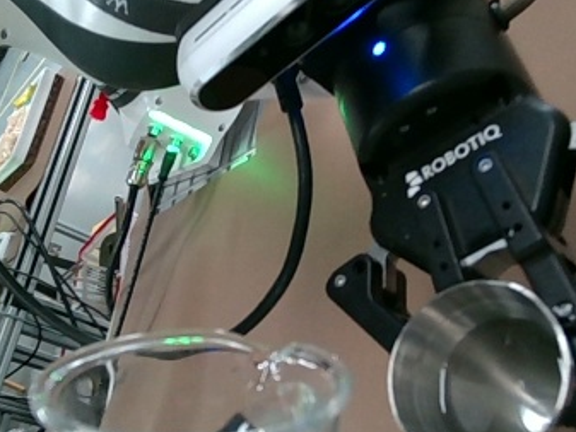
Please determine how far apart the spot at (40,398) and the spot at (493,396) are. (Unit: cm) ~14.4cm
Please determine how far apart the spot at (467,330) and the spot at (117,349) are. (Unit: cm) ~12.2cm
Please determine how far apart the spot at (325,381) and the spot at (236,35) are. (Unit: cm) ~12.7cm
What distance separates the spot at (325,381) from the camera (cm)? Looks like 12.8cm.
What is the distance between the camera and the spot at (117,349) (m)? The depth is 0.142m.
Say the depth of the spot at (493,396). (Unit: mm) Around 207mm.
